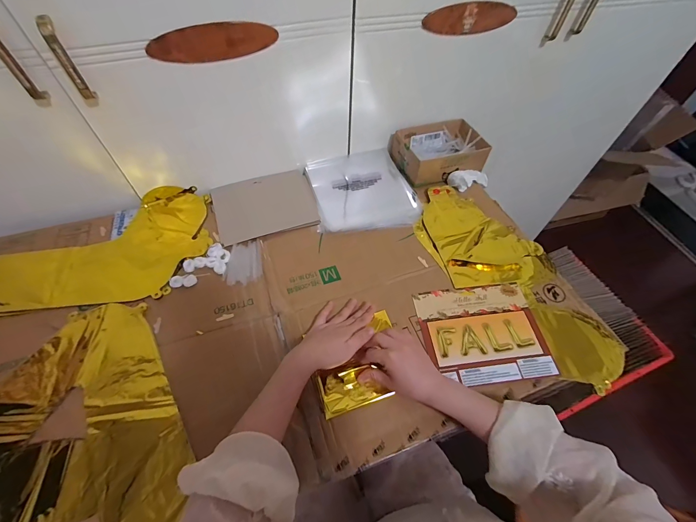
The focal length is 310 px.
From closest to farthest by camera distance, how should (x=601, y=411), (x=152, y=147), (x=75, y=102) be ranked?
1. (x=75, y=102)
2. (x=152, y=147)
3. (x=601, y=411)

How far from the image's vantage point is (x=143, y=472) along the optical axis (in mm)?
394

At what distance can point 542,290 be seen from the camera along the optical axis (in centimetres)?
57.8

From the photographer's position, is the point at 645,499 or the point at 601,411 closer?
the point at 645,499

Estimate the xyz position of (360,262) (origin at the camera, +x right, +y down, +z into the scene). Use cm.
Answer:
(2.3, 0.3, 59.3)

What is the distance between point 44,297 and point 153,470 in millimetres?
361

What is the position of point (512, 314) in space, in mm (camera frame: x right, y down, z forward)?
(281, 92, 537)

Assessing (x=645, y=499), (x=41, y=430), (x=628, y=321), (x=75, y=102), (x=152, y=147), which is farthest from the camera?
(x=628, y=321)

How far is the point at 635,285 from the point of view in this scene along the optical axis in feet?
5.38

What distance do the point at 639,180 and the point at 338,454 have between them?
1739 mm

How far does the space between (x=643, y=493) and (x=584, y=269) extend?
2.430ft

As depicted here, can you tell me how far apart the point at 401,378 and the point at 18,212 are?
1.06 m

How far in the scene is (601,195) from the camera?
137.1 cm

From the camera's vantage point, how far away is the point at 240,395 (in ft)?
1.50

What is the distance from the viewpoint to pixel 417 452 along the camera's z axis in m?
0.53

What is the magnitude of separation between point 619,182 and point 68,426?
1845 mm

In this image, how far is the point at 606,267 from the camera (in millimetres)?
1623

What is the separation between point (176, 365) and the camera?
46.9 centimetres

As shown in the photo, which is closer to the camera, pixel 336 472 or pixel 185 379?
pixel 336 472

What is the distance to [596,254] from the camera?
1.63m

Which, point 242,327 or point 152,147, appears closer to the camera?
point 242,327

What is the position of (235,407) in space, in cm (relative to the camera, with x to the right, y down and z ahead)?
(-16.0, 20.8, 44.8)

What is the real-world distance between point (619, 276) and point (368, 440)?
1.91 metres
